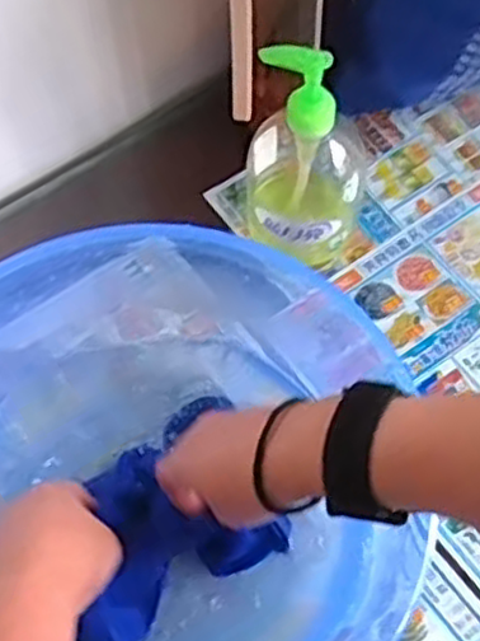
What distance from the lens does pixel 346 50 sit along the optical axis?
2.261ft

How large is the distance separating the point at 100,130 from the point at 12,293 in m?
0.23

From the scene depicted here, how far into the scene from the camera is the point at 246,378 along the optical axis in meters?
0.59

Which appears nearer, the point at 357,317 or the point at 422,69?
the point at 357,317

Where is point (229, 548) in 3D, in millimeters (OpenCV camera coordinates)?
(-7, 145, 532)

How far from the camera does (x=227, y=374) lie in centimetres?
59.8

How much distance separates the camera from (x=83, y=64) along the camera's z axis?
71.5 cm

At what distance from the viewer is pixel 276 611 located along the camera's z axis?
1.711 feet

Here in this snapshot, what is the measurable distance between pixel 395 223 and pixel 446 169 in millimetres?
68

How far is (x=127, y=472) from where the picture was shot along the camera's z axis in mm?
561

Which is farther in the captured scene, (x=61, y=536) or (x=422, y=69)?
(x=422, y=69)

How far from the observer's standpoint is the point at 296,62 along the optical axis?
562 millimetres

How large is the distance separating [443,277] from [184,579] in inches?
12.23

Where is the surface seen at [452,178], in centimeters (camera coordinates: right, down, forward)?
(17.3, -11.2, 72.2)

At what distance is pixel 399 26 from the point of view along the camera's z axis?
628 millimetres

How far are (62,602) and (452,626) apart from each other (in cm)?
30.1

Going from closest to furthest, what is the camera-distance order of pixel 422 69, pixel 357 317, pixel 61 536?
1. pixel 61 536
2. pixel 357 317
3. pixel 422 69

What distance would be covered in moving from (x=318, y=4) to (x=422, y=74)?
91 millimetres

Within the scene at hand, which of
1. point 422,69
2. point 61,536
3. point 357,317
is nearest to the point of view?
point 61,536

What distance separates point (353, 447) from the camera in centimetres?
38.9

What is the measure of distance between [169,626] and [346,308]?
0.725 ft

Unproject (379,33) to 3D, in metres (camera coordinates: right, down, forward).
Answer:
(0.098, -0.197, 0.642)
